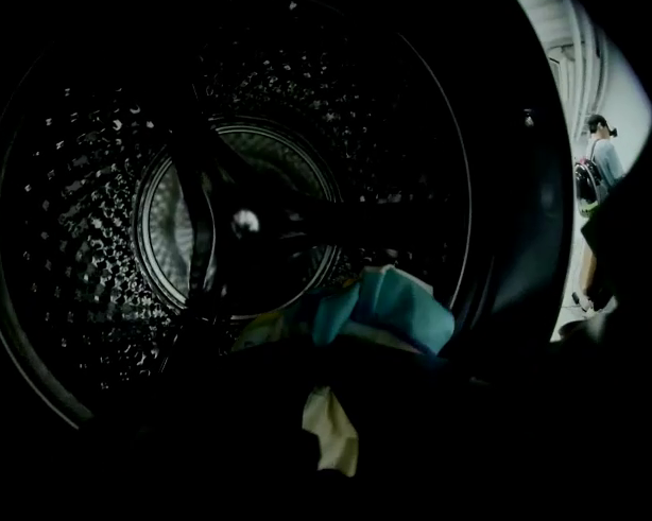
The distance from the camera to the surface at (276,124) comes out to 309 mm.
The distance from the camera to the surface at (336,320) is 102 mm.
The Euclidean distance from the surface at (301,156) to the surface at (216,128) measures 219 mm.
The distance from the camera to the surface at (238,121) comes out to 275 mm.
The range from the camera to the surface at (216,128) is 255 mm.
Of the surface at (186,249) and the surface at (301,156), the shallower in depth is the surface at (186,249).
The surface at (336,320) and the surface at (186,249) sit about 370 mm from each other.
